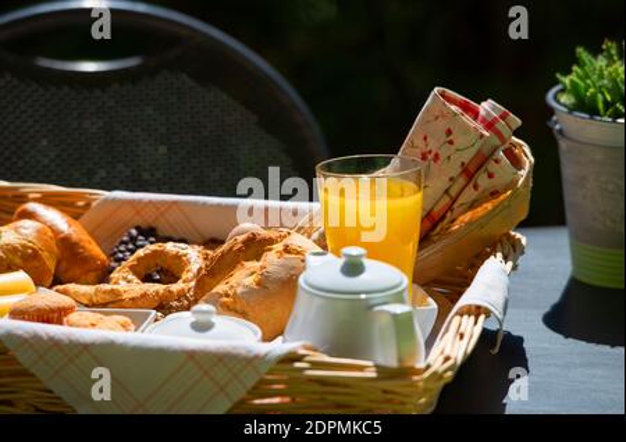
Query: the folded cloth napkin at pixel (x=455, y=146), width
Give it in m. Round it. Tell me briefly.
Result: Something like 0.1 m.
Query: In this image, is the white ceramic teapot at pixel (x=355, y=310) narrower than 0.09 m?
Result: nope
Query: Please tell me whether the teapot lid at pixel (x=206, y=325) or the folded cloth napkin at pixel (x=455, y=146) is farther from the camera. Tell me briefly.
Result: the folded cloth napkin
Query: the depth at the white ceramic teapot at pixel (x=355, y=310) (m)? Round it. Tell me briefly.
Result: About 1.3 m.
